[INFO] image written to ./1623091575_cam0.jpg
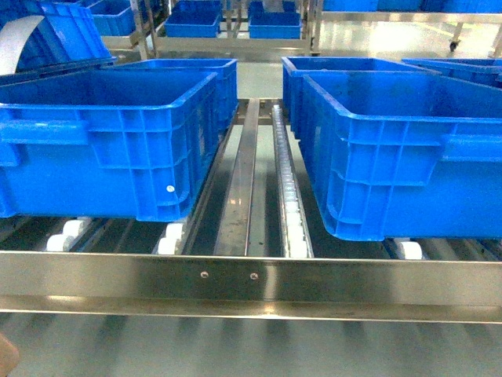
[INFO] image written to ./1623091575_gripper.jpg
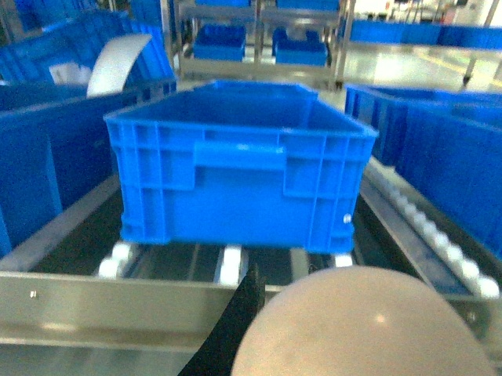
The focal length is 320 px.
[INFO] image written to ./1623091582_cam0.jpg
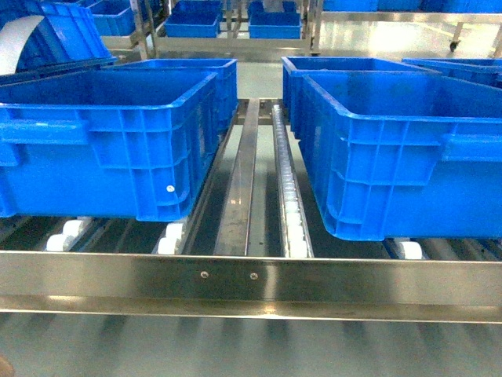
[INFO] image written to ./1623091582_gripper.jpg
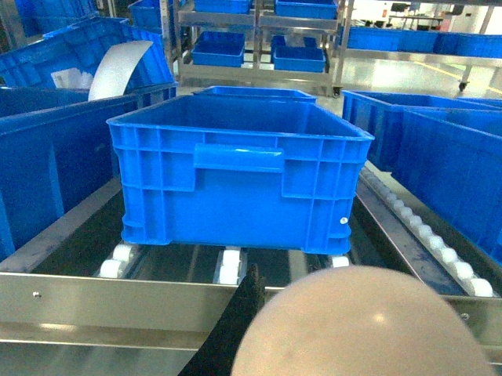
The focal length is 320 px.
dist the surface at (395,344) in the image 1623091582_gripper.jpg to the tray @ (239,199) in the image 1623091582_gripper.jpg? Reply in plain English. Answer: Estimated: 13.0 inches.
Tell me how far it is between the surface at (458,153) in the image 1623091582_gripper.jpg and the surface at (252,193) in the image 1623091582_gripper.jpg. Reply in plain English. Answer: It comes to 15.3 inches.
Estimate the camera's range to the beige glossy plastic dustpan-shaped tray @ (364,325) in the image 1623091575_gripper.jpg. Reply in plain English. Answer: About 2.8 inches.
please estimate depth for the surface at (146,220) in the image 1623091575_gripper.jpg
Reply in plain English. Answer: About 16.1 inches.
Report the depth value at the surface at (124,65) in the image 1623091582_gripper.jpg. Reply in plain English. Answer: The depth is 26.7 inches.
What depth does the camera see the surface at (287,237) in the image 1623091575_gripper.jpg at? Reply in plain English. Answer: It's 16.3 inches away.
